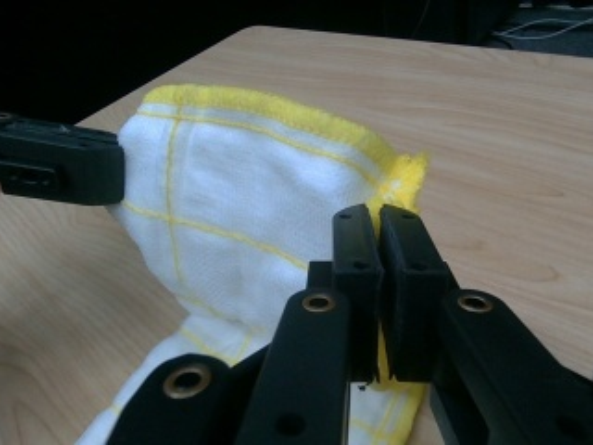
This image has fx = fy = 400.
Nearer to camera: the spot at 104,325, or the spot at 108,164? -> The spot at 108,164.
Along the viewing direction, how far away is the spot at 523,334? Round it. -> 2 inches.
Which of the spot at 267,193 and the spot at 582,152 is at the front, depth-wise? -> The spot at 267,193.
